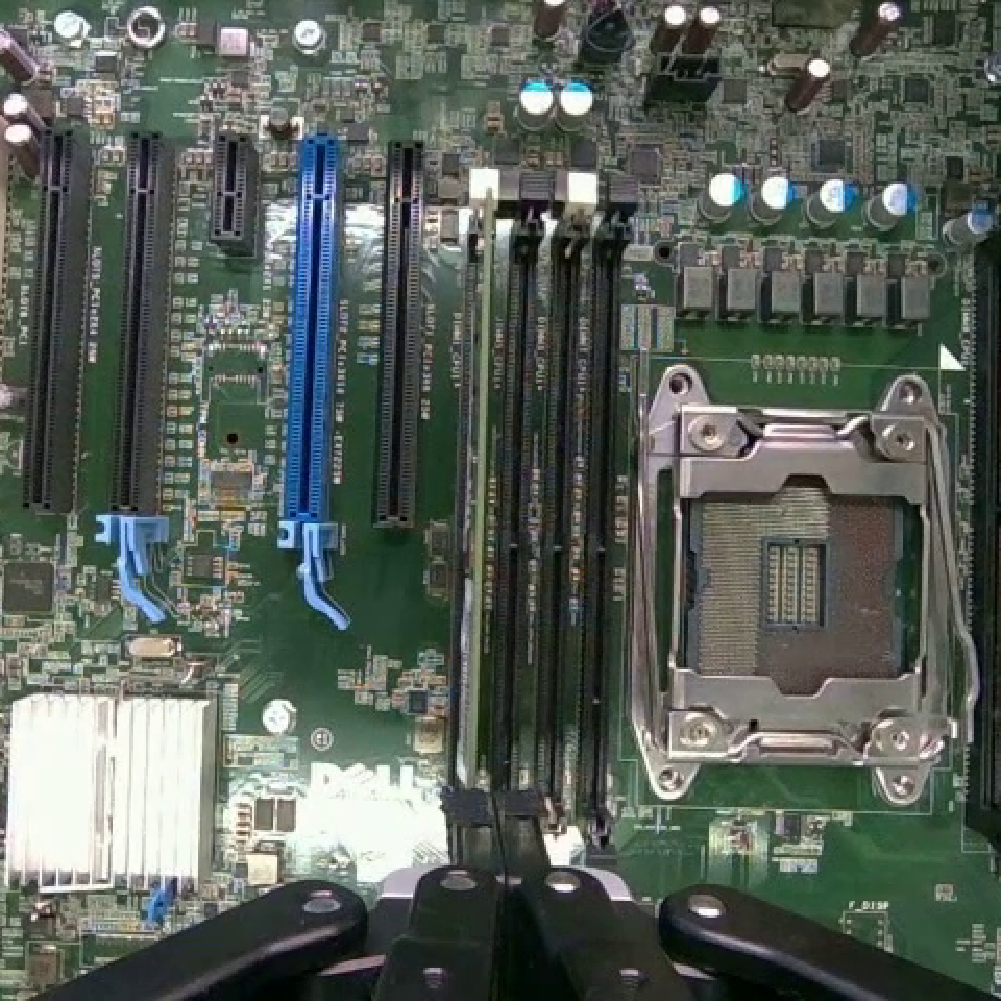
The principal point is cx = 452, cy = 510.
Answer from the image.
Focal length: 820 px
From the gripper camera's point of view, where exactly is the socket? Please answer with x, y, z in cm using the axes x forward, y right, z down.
(19.5, 8.4, 1.5)

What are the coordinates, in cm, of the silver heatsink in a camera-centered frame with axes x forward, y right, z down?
(18.5, -7.8, 6.3)

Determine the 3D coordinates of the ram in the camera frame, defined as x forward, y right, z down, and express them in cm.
(18.9, 0.4, 0.3)

